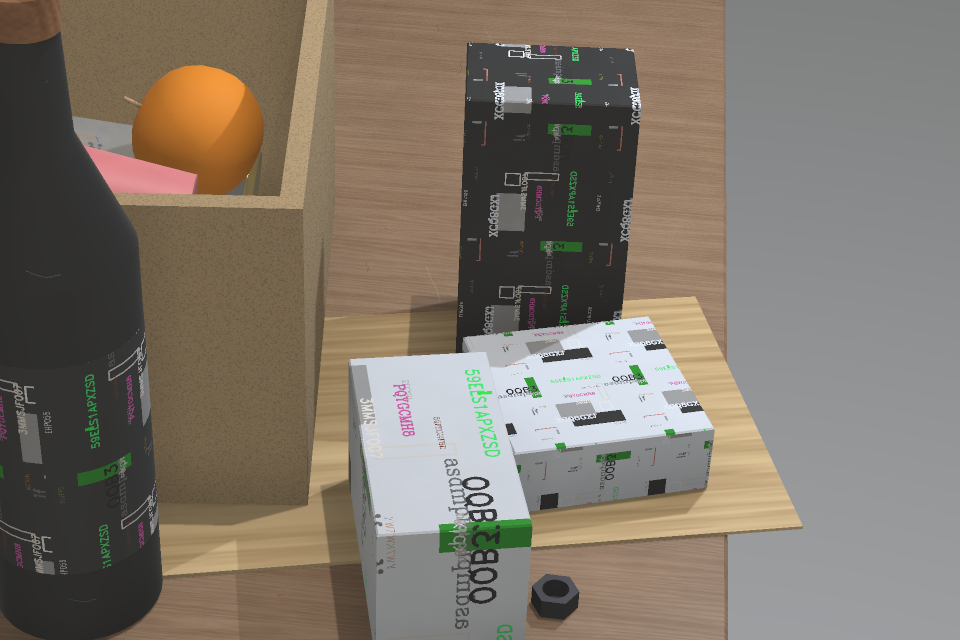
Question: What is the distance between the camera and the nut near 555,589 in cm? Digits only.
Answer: 89.3

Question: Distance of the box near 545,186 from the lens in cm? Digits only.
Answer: 98.6

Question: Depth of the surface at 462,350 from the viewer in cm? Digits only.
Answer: 100.8

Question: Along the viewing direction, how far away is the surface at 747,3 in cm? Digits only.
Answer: 338.0

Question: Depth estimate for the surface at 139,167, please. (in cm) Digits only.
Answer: 95.5

